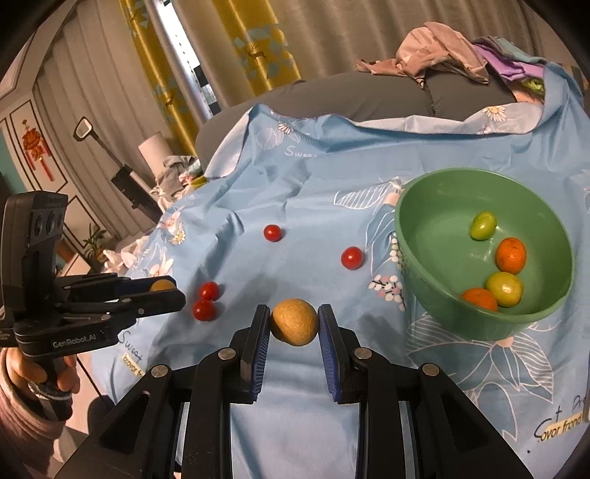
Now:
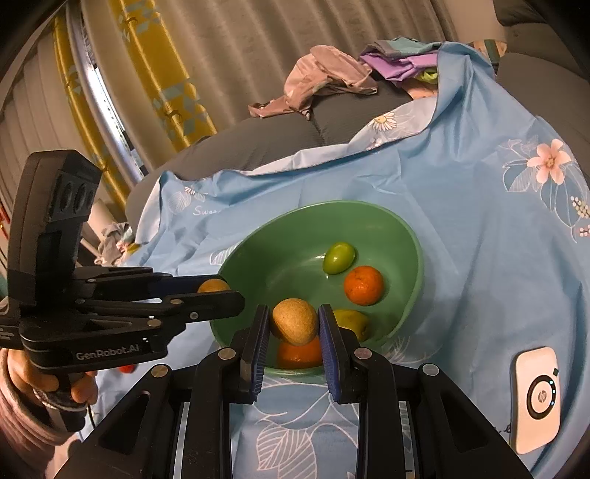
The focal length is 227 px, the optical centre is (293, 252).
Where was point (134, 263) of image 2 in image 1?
[206, 195]
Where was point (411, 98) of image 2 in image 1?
[515, 99]
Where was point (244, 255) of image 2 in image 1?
[411, 198]
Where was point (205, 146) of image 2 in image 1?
[305, 87]
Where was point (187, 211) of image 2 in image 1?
[278, 150]
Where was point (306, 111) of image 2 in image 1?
[421, 79]
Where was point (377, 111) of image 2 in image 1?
[487, 100]
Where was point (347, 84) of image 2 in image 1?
[466, 67]
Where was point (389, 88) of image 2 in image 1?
[496, 83]
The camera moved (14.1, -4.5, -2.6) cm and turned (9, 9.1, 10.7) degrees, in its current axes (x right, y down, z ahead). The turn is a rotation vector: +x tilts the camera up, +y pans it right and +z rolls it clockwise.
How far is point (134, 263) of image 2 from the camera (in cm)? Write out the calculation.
Match in image 1: (206, 195)
Lens distortion: too large to triangulate
Depth by eye ~ 56.6 cm
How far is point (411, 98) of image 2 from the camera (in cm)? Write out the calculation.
Match in image 1: (515, 99)
Lens distortion: too large to triangulate
Depth by eye ~ 43.7 cm
